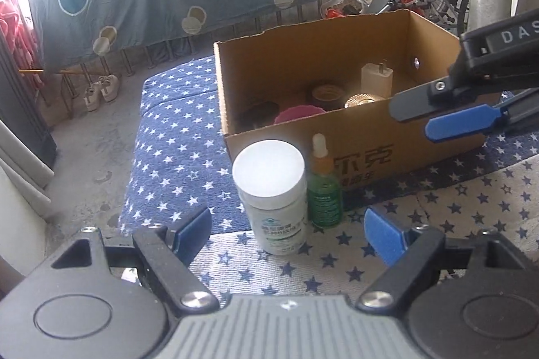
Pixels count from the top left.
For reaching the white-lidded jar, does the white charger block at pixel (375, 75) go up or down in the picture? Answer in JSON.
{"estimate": "down"}
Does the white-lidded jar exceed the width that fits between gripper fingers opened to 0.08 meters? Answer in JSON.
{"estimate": false}
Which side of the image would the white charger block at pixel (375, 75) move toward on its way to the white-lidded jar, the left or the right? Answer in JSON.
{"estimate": "left"}
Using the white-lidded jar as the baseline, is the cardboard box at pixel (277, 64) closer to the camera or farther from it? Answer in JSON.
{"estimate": "farther"}
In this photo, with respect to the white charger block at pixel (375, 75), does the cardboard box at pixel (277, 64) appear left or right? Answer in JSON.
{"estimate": "left"}
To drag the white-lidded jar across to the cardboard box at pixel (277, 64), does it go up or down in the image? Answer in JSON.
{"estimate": "up"}
